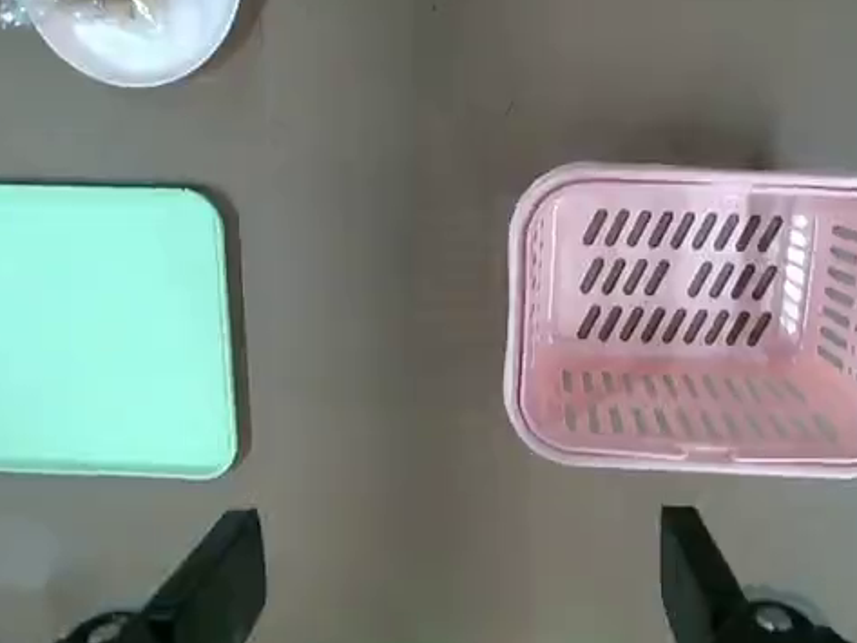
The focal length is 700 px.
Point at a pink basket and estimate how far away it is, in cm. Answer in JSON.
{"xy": [714, 323], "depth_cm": 59.6}
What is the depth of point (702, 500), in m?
0.629
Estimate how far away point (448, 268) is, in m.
0.602
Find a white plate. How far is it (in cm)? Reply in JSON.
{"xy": [115, 51], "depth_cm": 57.8}
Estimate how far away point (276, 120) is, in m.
0.586
